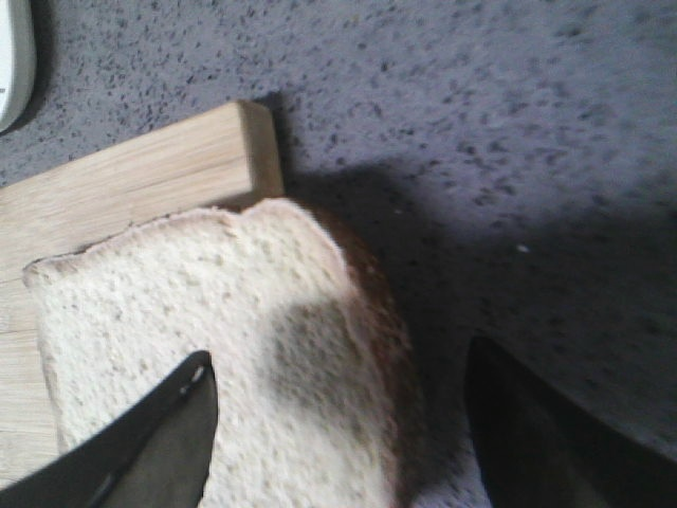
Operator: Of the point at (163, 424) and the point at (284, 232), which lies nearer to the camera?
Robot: The point at (163, 424).
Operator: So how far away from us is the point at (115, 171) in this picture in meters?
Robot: About 0.196 m.
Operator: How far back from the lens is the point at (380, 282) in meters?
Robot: About 0.133 m.
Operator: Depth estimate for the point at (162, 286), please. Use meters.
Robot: About 0.161 m.
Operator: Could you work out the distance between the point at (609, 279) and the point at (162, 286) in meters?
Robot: About 0.125 m.
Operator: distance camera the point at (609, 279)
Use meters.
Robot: About 0.129 m.
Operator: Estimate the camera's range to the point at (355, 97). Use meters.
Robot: About 0.162 m.
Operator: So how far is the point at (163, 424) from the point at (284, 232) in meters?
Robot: About 0.063 m.
